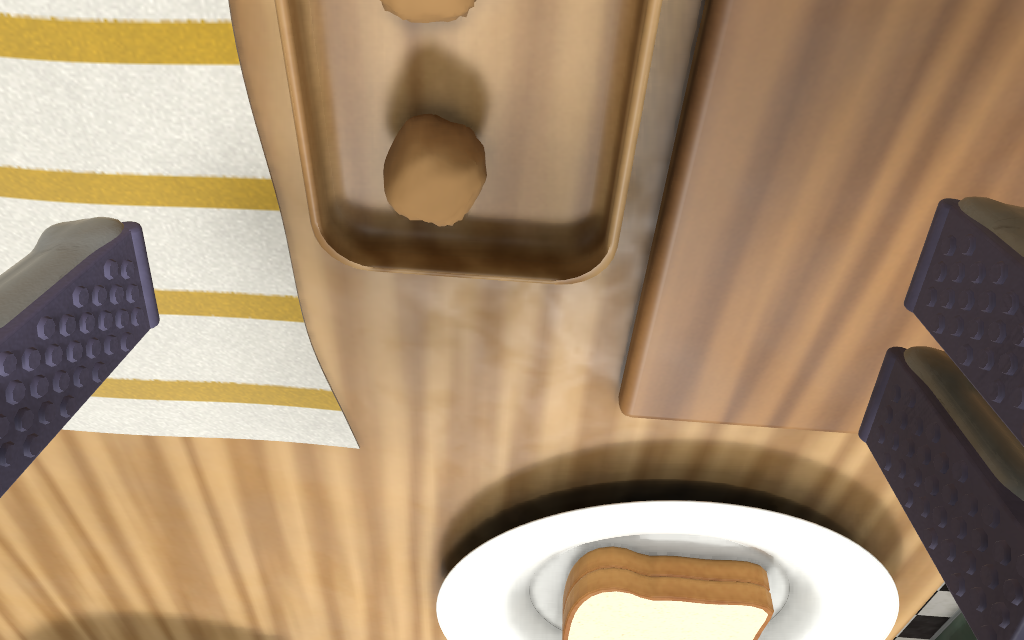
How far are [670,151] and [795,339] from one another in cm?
9.7

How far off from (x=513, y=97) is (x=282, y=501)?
291 mm

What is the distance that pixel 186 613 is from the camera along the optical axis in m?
0.565

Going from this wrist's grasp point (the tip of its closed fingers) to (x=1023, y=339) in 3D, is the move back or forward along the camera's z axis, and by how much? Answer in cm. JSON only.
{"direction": "back", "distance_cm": 3.4}

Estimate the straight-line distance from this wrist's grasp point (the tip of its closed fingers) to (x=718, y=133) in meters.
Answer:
0.153

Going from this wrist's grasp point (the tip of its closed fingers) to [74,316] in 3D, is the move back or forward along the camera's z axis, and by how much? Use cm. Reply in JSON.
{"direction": "back", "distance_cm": 2.0}

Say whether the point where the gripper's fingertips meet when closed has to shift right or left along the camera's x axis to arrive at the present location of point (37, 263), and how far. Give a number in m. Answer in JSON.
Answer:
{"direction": "left", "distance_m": 0.067}

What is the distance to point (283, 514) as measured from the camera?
46.5 cm

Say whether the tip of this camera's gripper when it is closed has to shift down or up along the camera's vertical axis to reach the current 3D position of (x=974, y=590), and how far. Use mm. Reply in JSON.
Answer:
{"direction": "down", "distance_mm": 39}

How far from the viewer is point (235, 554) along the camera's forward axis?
50.2 centimetres

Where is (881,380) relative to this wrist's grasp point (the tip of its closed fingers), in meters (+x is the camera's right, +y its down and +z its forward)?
(0.059, 0.014, 0.002)

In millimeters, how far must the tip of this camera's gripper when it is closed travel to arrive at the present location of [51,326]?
67

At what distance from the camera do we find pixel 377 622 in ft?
1.833

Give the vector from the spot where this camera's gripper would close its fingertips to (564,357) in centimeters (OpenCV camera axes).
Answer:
(2.2, 2.0, 22.8)

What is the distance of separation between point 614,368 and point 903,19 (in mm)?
183

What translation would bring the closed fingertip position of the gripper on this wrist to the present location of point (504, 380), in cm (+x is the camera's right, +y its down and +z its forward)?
(-0.5, 3.2, 24.1)

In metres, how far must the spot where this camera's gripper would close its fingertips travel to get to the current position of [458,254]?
0.176

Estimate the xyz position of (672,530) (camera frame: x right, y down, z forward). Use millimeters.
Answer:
(84, 110, 417)

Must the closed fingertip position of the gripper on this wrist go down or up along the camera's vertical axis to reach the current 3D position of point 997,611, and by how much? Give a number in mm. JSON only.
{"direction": "down", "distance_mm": 40}

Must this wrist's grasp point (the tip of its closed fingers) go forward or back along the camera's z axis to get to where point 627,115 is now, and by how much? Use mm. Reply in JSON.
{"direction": "forward", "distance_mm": 121}
